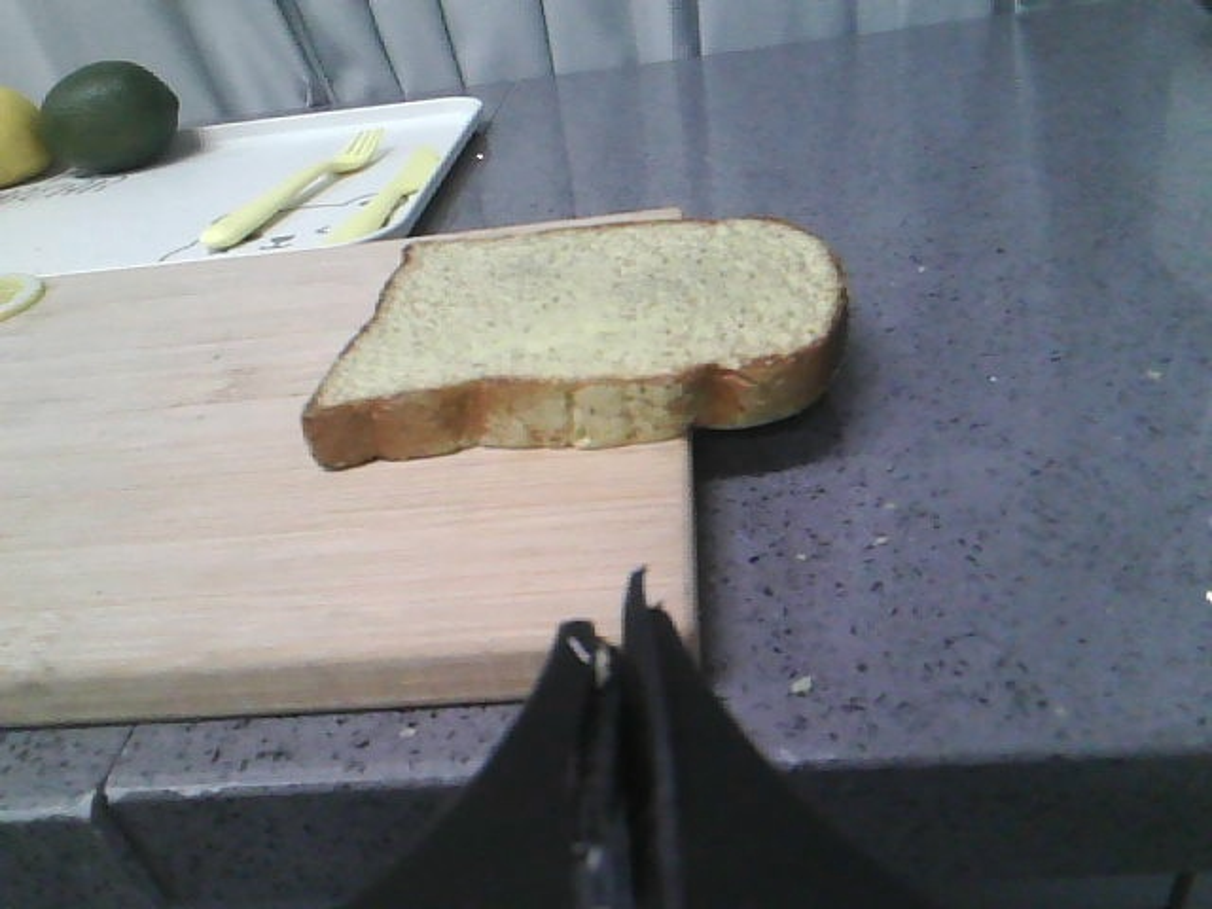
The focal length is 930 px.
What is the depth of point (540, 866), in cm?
6.6
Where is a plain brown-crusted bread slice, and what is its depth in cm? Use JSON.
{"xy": [589, 341], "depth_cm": 25.2}
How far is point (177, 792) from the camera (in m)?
0.18
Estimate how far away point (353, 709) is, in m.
0.20
